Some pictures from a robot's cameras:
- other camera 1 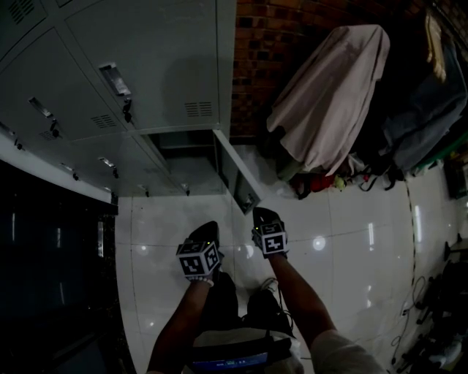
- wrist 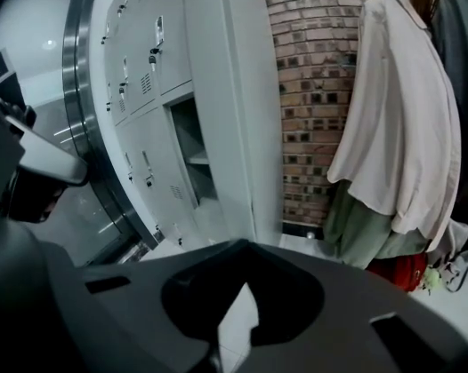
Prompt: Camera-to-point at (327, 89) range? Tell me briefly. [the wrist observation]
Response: Roughly 41 centimeters.

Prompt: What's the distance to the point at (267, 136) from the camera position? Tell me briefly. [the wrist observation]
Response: 41 centimeters.

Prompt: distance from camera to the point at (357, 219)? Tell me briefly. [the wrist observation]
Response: About 31 centimeters from the camera.

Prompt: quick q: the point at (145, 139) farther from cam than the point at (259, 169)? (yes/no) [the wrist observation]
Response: Yes.

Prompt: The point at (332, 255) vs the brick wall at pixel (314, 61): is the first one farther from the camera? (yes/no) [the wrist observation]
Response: Yes.

